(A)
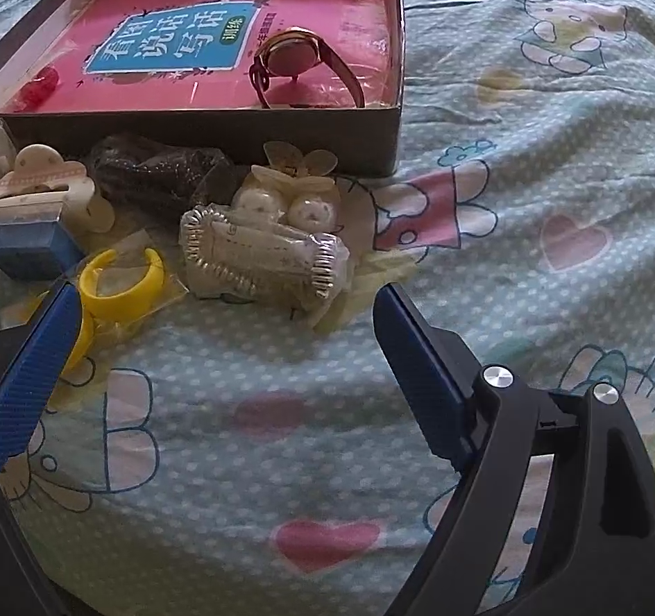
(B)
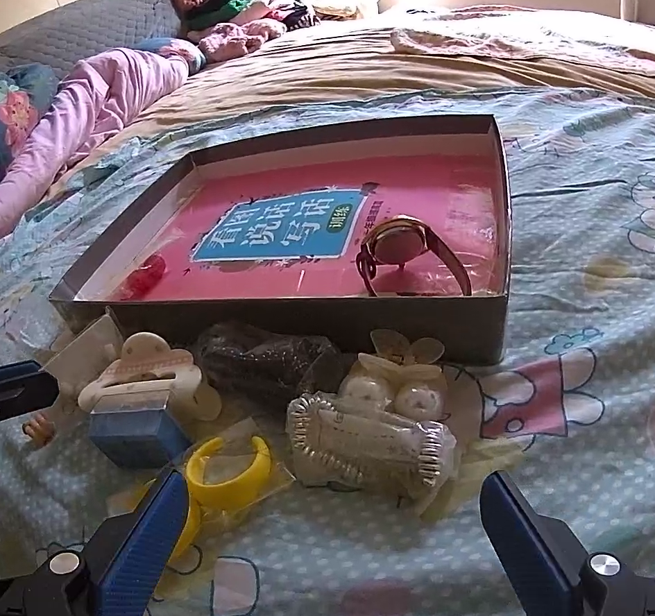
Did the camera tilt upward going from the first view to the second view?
Yes.
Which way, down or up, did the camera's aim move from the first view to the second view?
Up.
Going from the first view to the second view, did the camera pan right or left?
Left.
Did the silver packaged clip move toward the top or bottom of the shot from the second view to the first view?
Top.
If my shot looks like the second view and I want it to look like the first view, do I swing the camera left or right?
Right.
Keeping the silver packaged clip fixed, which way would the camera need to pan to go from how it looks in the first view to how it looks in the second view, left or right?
Left.
